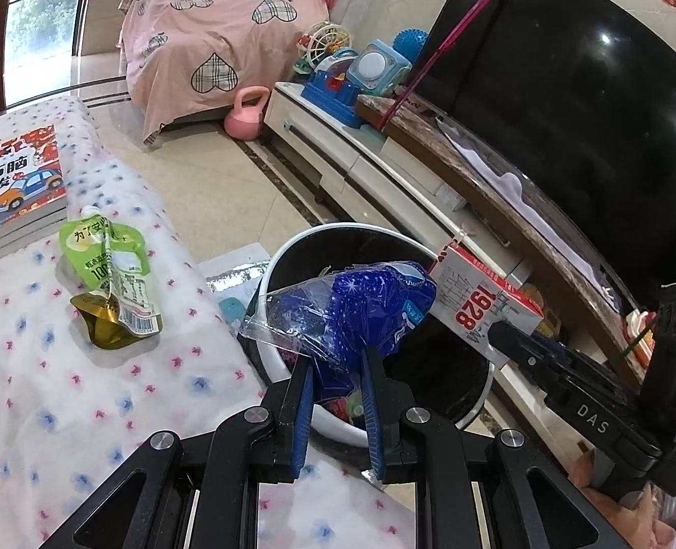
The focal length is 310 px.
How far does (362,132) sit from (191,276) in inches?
36.64

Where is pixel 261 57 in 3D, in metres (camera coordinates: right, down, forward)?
(-0.319, -0.922, 1.065)

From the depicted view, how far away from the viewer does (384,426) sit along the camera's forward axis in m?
0.074

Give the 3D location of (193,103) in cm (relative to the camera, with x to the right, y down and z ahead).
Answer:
(-59.4, -71.0, 105.4)

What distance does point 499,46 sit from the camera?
2.226ft

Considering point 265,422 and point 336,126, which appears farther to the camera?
point 336,126

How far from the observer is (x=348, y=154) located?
3.219 feet

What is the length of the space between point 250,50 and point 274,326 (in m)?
1.356

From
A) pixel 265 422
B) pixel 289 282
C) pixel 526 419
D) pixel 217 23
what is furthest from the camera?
pixel 217 23

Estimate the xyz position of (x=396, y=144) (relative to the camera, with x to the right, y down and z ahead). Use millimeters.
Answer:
(180, -398, 889)

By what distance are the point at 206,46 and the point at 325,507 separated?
1378mm

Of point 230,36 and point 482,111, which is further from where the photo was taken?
point 230,36

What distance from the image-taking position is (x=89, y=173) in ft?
0.788

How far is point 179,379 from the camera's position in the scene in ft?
0.559

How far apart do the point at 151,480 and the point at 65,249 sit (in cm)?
20.7

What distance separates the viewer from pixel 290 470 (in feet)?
0.205

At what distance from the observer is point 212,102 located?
1.107 meters

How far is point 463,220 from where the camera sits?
846 mm

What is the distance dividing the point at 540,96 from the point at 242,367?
0.996 meters

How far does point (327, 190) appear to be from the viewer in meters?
1.102

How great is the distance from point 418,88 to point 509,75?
329 millimetres

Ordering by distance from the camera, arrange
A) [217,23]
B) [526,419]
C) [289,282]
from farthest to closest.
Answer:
[217,23], [526,419], [289,282]

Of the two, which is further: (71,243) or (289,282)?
(289,282)
